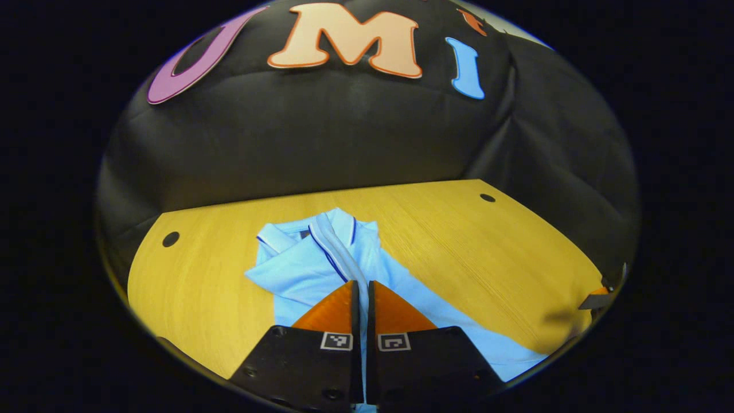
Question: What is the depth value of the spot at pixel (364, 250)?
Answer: roughly 24.7 centimeters

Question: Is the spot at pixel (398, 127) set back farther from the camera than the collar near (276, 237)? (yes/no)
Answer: yes

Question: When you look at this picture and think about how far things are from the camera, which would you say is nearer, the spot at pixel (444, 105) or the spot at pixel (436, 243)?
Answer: the spot at pixel (436, 243)

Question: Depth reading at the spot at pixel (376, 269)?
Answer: roughly 22.0 centimeters

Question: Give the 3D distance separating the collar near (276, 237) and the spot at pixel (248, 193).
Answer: roughly 18.0 centimeters

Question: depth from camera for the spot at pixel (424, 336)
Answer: roughly 6.4 centimeters

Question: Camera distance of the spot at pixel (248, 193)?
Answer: roughly 34.0 centimeters

